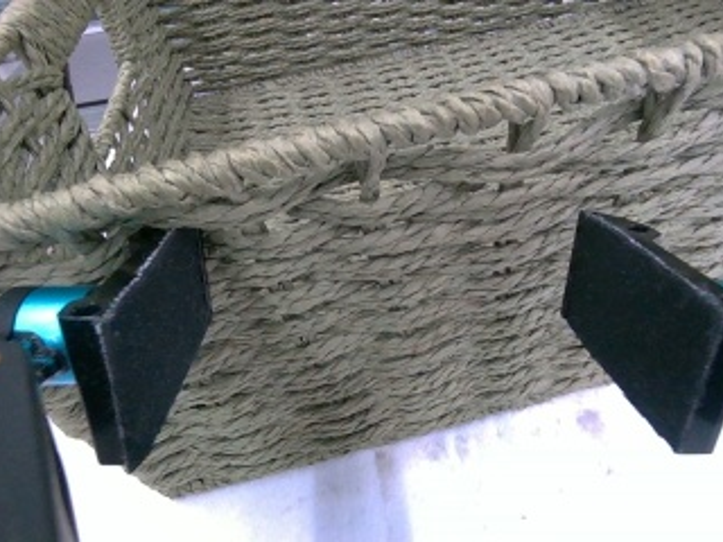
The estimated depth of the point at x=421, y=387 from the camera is 150 mm.
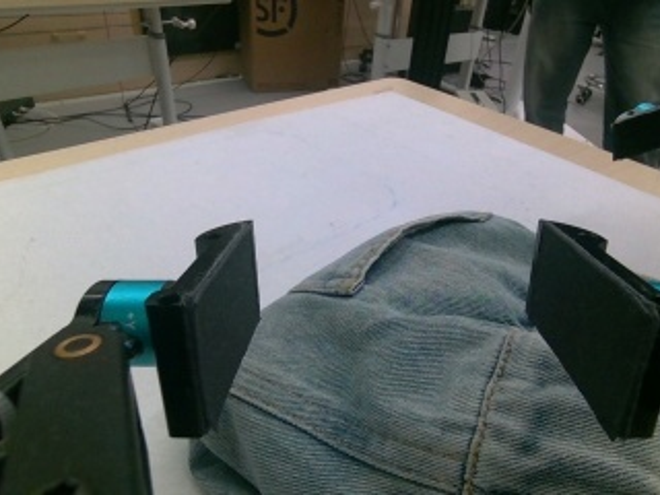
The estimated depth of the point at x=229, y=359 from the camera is 90 mm.
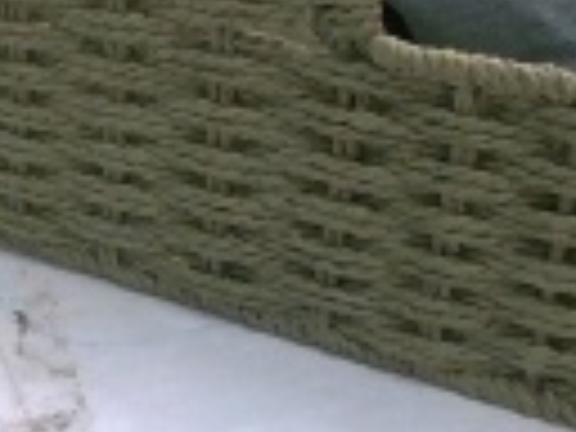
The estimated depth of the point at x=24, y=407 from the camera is 202 mm.
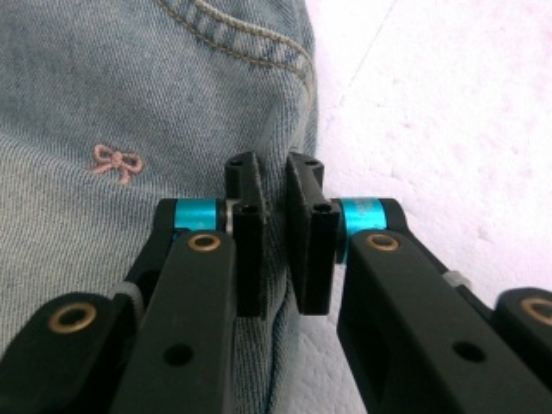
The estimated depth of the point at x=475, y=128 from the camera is 141 mm.
